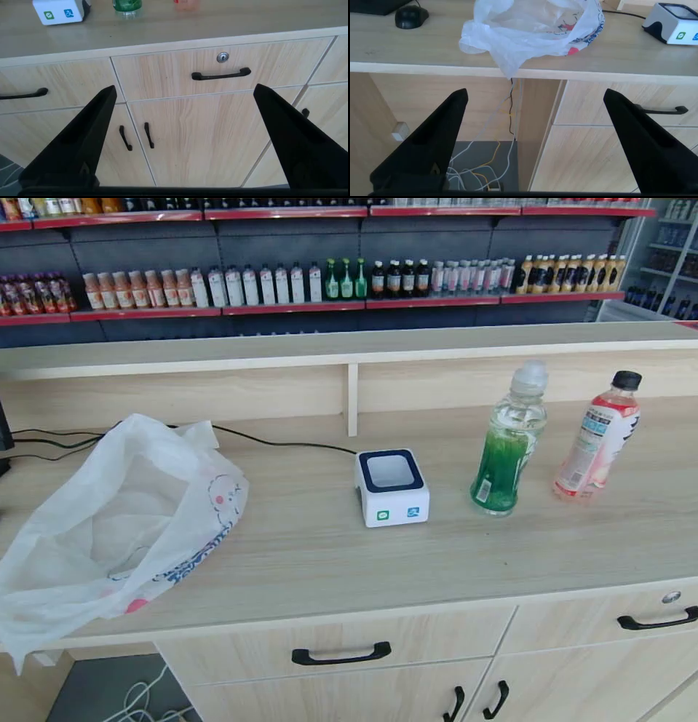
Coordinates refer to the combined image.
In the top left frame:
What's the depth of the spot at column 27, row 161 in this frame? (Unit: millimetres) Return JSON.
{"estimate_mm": 443}
